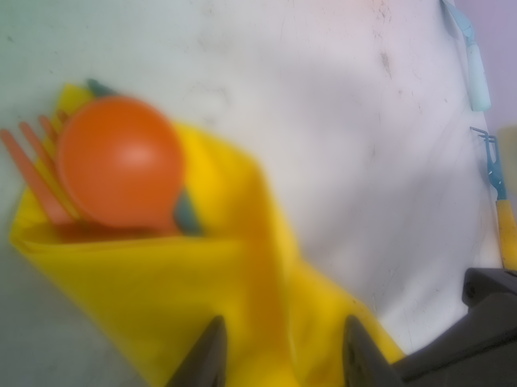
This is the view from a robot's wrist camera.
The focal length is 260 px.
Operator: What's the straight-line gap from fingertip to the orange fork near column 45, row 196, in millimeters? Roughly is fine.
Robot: 93 millimeters
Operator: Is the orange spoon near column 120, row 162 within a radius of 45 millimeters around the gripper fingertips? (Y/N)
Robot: N
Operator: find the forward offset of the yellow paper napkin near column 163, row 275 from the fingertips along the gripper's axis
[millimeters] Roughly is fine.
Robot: 9 millimeters
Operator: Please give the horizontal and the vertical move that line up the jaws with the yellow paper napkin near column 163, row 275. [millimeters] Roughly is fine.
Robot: Left 44 millimeters / up 18 millimeters
